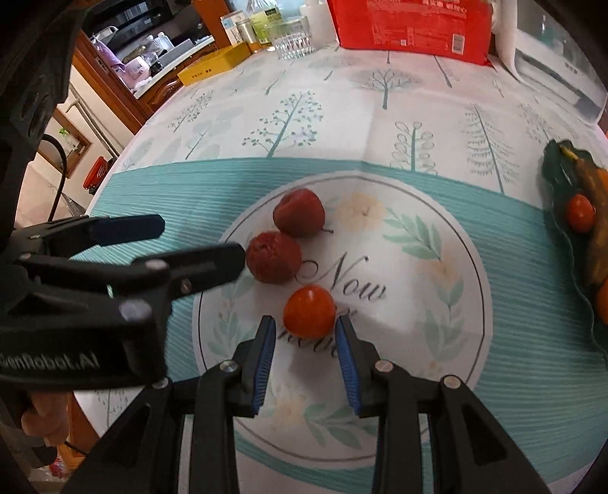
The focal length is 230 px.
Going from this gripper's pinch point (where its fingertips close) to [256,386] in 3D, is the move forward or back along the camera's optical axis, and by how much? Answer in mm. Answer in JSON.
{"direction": "back", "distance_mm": 57}

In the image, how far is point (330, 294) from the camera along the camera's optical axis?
0.13 metres

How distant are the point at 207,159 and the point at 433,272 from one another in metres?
0.24

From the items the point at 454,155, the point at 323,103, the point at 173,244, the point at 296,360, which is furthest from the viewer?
the point at 323,103

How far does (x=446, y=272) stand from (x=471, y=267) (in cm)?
1.9

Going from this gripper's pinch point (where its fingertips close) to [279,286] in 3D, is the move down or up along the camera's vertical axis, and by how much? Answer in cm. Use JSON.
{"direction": "up", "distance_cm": 2.1}

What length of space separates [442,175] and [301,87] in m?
0.22

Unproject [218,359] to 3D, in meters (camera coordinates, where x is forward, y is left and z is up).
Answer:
(0.139, 0.058, -0.066)

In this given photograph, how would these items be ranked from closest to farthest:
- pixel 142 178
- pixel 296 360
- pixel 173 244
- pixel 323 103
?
1. pixel 296 360
2. pixel 173 244
3. pixel 323 103
4. pixel 142 178

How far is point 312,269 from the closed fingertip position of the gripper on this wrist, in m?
0.04

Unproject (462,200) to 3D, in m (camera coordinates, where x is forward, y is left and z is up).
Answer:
(0.136, -0.115, 0.045)

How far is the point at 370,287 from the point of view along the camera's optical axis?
0.436 ft

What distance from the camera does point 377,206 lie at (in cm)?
15.1

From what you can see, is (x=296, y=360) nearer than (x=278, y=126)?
Yes

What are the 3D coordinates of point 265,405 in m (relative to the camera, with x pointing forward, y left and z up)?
(0.121, 0.024, -0.088)

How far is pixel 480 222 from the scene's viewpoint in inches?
5.00

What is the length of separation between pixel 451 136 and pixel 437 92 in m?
0.09

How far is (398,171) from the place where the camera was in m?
0.16

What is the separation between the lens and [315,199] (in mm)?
139

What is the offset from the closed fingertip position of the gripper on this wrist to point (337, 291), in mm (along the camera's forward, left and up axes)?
(8, -18, 19)

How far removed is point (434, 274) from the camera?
12.5cm

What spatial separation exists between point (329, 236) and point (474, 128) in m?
0.19

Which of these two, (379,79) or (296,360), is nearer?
(296,360)

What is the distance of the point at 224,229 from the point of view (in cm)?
17.9

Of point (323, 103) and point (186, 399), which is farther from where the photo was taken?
point (323, 103)

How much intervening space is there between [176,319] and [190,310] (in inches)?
0.62

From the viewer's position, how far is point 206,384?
0.215 ft
